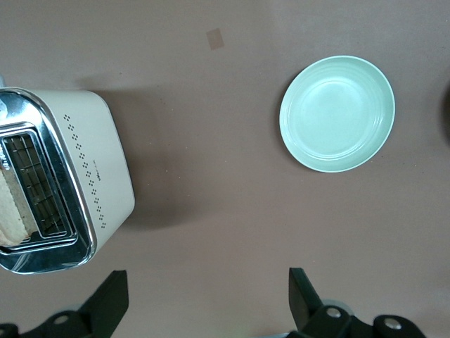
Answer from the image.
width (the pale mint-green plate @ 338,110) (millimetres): 199
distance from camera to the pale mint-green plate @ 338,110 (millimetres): 485
